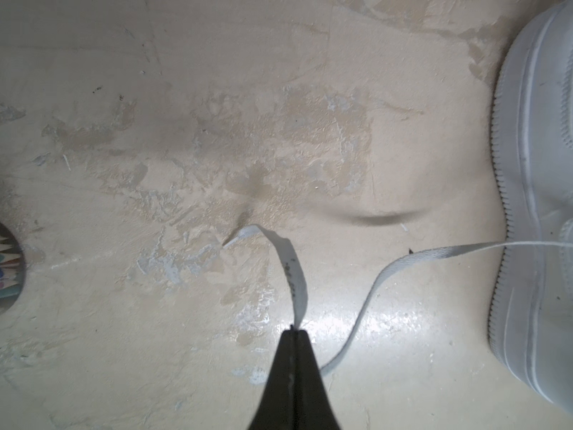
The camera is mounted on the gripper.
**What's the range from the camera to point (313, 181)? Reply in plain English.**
From where the picture was taken, point (313, 181) is about 19.7 cm away.

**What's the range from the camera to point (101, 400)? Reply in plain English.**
From where the picture was taken, point (101, 400) is about 22.3 cm away.

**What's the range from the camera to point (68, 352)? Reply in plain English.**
From where the picture was taken, point (68, 352) is about 21.6 cm away.

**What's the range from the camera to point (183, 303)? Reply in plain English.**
From where the picture was taken, point (183, 303) is about 21.1 cm away.

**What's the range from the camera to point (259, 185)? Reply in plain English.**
From where the picture was taken, point (259, 185) is about 19.7 cm away.

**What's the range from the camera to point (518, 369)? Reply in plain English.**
From where the picture was taken, point (518, 369) is about 19.0 cm away.

